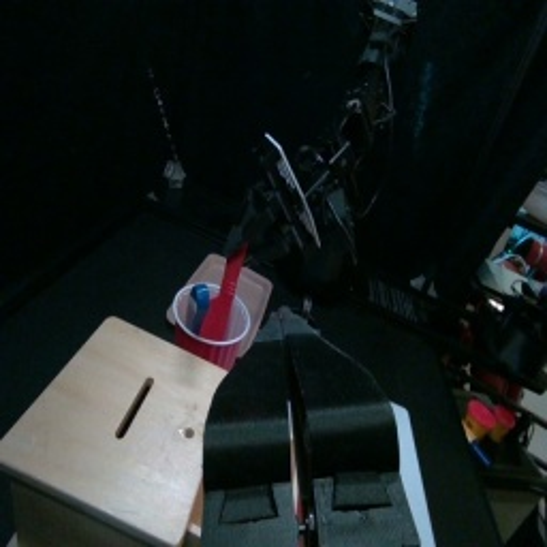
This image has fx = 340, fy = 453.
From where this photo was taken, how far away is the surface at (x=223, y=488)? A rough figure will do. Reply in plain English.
The surface at (x=223, y=488) sits 7 cm from the camera.

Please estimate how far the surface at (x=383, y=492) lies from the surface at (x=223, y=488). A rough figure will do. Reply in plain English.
The vector from the surface at (x=383, y=492) to the surface at (x=223, y=488) has a length of 3 cm.

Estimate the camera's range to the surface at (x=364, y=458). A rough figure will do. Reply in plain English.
Seen from the camera, the surface at (x=364, y=458) lies at a depth of 7 cm.

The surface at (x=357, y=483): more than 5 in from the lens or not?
No.

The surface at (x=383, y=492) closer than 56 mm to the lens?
No.

